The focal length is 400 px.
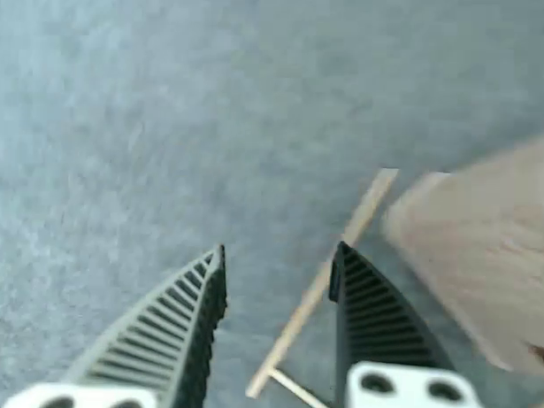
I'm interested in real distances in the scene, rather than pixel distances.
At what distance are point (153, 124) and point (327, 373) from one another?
0.647ft

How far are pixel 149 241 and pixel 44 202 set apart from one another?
0.235 feet

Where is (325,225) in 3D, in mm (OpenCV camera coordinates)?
(36, 14, 270)

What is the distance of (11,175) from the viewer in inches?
10.12

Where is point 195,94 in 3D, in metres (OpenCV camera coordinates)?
(-0.051, -0.073, 0.266)

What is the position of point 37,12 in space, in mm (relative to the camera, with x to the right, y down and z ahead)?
(-156, -128, 265)

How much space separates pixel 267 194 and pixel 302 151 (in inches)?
1.51

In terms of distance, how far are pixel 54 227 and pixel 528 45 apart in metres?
0.353

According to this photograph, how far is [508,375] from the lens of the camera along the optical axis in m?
0.279

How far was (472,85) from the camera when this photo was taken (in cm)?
29.0

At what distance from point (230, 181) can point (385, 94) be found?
12.4 cm

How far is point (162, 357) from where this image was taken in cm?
8.4

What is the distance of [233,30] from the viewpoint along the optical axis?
26.9 cm

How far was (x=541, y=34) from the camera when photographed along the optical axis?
0.297m

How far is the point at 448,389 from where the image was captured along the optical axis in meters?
0.073

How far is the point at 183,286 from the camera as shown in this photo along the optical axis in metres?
0.108

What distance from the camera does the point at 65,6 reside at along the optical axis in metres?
0.267

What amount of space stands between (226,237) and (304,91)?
112mm
